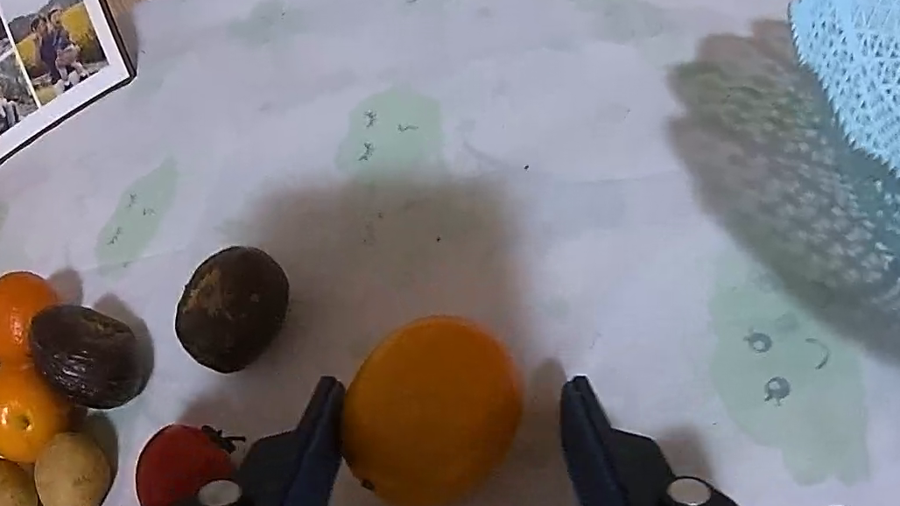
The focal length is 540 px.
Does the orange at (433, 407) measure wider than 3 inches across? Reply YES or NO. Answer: NO
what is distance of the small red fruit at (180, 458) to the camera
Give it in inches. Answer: It's roughly 4.4 inches from the lens.
